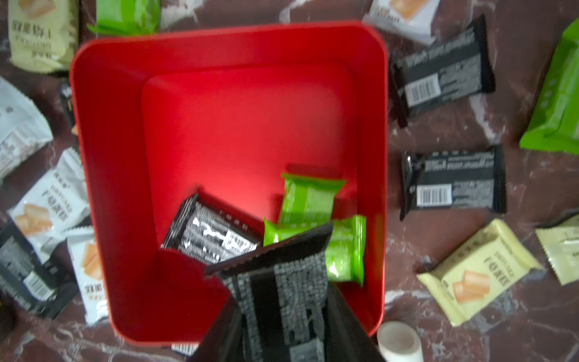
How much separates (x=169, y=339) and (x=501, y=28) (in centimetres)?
33.4

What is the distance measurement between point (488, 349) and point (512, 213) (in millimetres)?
126

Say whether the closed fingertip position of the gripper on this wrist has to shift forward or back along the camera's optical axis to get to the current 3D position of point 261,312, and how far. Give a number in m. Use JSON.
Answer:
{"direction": "back", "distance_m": 0.019}

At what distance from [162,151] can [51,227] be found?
117 millimetres

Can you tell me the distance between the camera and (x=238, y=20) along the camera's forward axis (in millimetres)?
167

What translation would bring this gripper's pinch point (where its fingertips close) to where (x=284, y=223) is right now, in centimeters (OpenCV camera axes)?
(-0.1, -1.6, 7.0)

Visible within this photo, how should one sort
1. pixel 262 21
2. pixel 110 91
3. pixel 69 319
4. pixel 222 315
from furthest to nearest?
pixel 69 319, pixel 262 21, pixel 110 91, pixel 222 315

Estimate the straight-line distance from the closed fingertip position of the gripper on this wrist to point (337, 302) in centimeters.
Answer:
2.7

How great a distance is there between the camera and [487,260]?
0.171 metres

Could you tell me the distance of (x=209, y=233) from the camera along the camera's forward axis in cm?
17.2

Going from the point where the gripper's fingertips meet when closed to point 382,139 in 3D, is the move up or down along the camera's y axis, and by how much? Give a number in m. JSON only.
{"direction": "up", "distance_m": 0.072}

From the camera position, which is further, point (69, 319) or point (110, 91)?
point (69, 319)

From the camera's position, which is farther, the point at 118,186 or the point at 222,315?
the point at 118,186

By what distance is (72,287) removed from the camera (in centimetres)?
19.2

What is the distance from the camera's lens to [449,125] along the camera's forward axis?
6.78 inches

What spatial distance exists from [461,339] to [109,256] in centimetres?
31.1

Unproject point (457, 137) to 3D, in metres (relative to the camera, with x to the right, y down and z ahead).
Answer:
(0.148, -0.032, 0.173)

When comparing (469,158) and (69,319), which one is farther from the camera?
(69,319)

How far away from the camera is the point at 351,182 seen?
0.581 feet

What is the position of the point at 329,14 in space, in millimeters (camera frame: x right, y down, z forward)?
(37, -124, 165)

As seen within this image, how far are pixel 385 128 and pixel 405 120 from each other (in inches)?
2.24

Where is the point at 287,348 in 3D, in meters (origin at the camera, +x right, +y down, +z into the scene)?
(0.001, 0.062, 0.080)

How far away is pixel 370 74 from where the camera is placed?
0.133 m

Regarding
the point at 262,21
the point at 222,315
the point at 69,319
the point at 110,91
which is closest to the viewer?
the point at 222,315

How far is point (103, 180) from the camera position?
0.136 meters

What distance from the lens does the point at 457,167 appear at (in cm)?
16.3

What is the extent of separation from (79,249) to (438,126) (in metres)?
0.329
